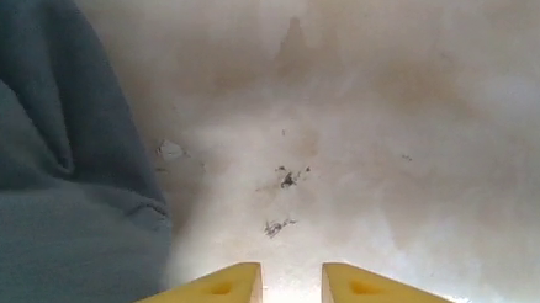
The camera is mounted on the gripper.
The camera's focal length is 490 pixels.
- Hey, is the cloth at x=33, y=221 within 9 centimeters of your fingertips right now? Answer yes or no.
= yes
